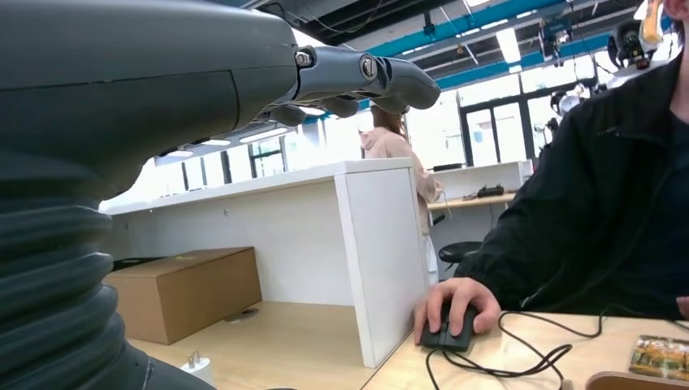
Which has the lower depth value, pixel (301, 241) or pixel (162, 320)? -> I'd say pixel (162, 320).
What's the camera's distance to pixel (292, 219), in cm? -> Around 74.3 centimeters.
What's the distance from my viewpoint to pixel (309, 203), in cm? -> The depth is 71.2 centimeters.
